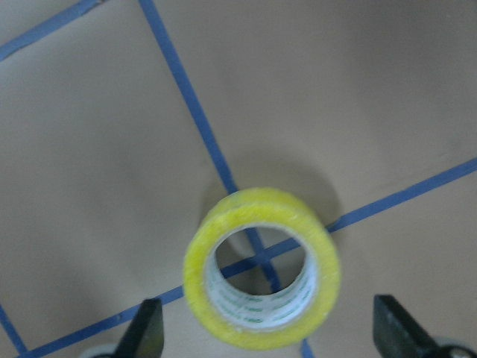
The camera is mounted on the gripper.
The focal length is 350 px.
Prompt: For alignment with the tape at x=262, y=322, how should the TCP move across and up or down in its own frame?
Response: 4 mm to the right and 56 mm down.

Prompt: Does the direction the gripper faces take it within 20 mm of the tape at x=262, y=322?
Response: No.

